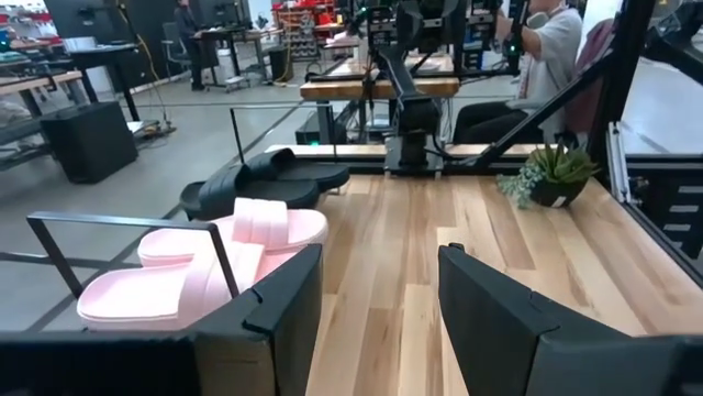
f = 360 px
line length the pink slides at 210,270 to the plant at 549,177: 54 centimetres
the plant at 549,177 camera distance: 60 centimetres
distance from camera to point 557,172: 59 centimetres
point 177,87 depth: 601 centimetres
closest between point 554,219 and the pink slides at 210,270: The pink slides at 210,270
